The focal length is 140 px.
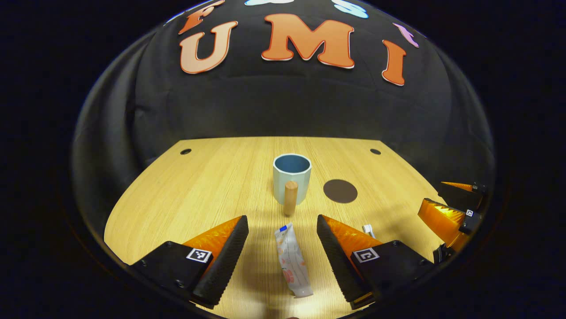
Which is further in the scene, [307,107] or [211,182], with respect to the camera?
[307,107]

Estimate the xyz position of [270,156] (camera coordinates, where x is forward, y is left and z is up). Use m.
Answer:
(0.450, 0.035, 0.022)

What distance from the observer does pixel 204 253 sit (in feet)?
0.204

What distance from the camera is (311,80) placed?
0.437 meters

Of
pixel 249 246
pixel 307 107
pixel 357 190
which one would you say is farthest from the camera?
pixel 307 107

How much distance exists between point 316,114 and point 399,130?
0.497 meters

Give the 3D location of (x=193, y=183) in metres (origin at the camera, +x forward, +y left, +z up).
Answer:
(0.317, 0.232, -0.063)

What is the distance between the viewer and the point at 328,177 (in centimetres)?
35.3

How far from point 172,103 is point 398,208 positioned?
94.4 centimetres

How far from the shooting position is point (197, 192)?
290 millimetres

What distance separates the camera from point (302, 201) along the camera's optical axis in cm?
27.9

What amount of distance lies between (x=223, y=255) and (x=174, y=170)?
43.0 cm

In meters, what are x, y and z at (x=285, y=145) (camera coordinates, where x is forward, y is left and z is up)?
(0.521, -0.015, 0.070)

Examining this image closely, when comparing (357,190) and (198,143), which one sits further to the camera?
(198,143)

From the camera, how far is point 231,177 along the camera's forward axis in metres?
0.347

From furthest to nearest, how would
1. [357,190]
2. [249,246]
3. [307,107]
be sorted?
[307,107] → [357,190] → [249,246]

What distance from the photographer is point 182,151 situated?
1.589 ft

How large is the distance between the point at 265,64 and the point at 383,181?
58.3 cm

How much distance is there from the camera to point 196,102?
18.98 inches

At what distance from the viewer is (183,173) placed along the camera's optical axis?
35.4cm

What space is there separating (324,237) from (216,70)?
2.078 ft

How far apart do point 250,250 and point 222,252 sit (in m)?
0.140
